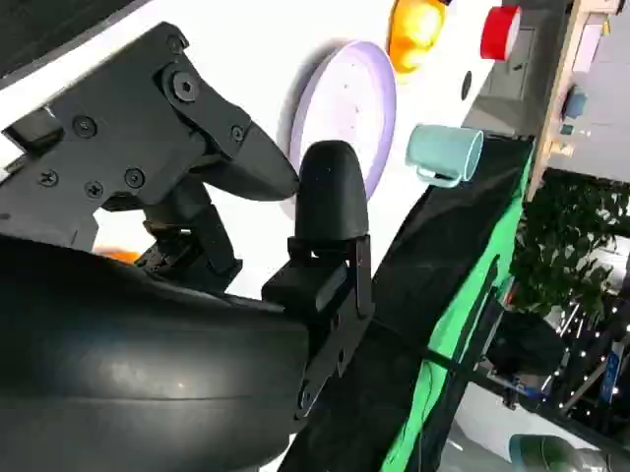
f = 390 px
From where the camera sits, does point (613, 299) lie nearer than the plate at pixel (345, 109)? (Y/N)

N.

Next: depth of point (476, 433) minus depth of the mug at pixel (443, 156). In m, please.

1.04

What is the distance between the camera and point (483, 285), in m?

1.09

